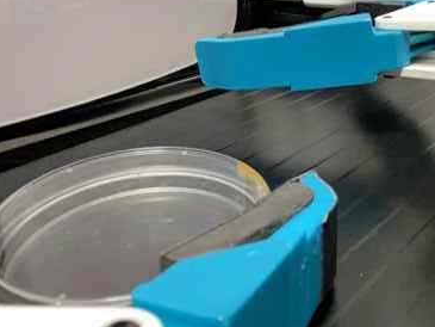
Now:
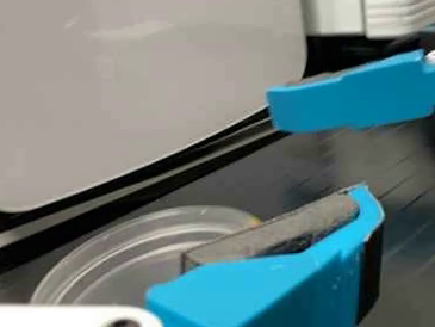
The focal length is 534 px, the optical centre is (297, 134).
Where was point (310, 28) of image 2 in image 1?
out of view
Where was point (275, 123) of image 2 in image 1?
[202, 79]
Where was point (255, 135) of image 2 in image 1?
[171, 96]
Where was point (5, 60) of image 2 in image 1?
out of view
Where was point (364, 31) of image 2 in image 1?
out of view
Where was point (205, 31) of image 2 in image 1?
out of view
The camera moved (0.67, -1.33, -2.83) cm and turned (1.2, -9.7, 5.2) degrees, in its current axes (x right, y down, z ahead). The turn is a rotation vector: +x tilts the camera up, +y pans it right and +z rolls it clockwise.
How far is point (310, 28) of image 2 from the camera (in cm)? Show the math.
Same point in image 1: out of view, so can't triangulate
Estimated depth: about 45.2 cm
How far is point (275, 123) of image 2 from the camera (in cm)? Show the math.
Same point in image 1: (202, 79)
Lens distortion: small
With the camera's turn undone = (202, 79) rotated by (-1.2, 9.7, -5.2) degrees = (289, 96)
Disparity in y = 96 - 123 = -27 px
Pixels from centre = 96 - 134 = -38 px
Depth = (focal length * move down - pixels from centre * move ahead) / disparity = (534 * (-1.33) - (-38) * (-2.83)) / (-27) = (-710.22 - 107.54) / (-27) = -817.76 / (-27) = 30.3 cm
